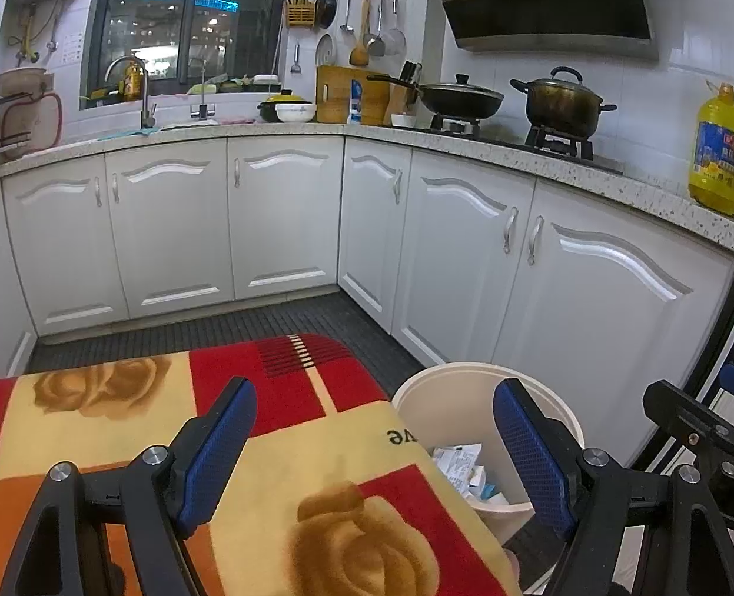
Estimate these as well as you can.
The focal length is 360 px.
The spot at 654,155 has a depth from the camera of 0.79 m.
The distance separating the spot at 130,241 and the spot at 654,155 is roughly 1.78 m.
From the viewpoint of this photo, the spot at 130,241 is 1.10 m away.
Measured from the camera, the farther of the spot at 255,306 and the spot at 122,371 is the spot at 255,306.
The spot at 387,130 has a depth from the camera of 1.05 m.
For the spot at 312,56 versus the spot at 203,281, the deeper object is the spot at 312,56.
